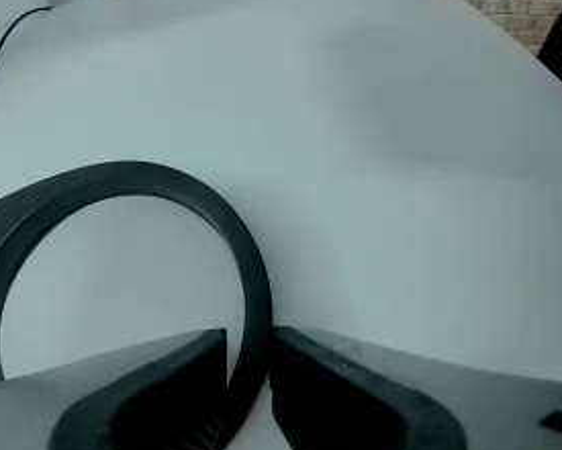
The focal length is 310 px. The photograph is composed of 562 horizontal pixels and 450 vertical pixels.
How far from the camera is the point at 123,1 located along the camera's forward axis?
23.9cm

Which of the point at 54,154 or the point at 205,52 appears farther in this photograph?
the point at 205,52

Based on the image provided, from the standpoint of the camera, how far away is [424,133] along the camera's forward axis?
0.482 ft

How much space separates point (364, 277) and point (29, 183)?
17.7 centimetres

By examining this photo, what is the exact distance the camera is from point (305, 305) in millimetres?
112

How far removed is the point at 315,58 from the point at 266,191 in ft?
0.341

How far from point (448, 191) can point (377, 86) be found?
0.243ft

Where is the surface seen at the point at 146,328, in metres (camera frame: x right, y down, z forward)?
(-0.050, 0.040, 0.108)

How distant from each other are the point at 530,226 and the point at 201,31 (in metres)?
0.238

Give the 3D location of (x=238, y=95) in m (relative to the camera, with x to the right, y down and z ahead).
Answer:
(-0.024, -0.073, 0.162)

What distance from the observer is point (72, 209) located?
5.03 inches

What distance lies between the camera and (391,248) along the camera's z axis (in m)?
0.121

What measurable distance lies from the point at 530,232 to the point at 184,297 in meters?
0.149

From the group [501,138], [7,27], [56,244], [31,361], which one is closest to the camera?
[31,361]

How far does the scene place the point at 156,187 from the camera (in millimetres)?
130

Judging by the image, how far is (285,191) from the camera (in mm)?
133

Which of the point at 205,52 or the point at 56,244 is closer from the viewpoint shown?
the point at 56,244

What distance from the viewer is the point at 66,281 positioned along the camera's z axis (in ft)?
0.376

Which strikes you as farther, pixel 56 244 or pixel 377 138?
pixel 377 138

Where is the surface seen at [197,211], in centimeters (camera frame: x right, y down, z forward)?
(-3.5, -0.5, 12.7)

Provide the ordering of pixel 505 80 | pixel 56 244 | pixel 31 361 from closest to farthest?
pixel 31 361, pixel 56 244, pixel 505 80

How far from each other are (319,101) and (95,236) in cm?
13.2

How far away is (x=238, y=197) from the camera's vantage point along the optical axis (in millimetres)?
133
